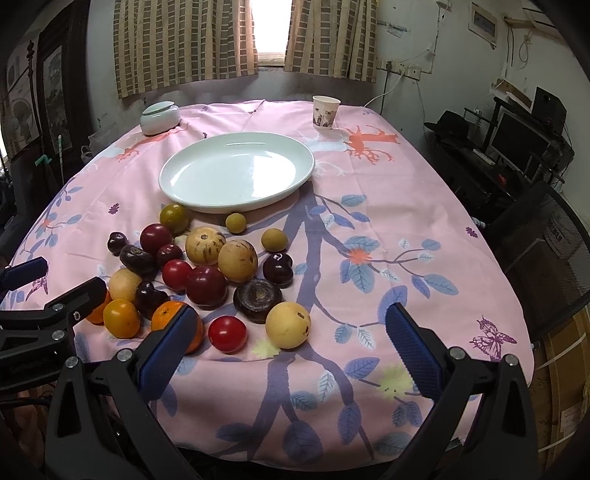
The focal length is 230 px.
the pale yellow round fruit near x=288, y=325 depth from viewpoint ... 6.5 inches
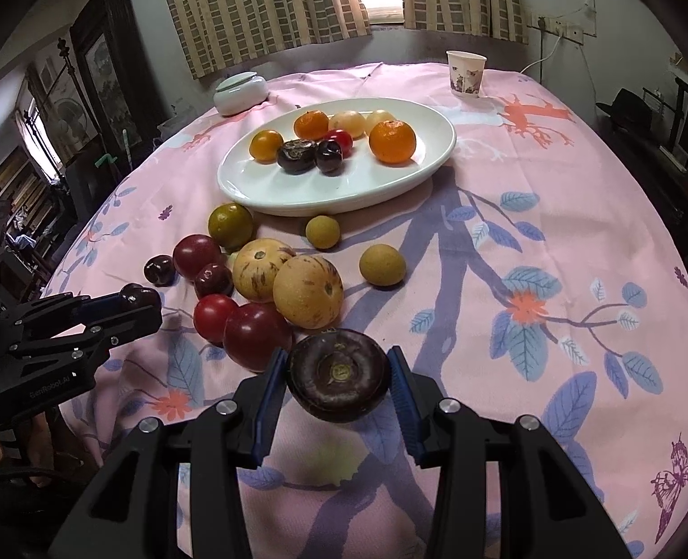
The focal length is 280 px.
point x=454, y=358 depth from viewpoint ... 5.5 inches
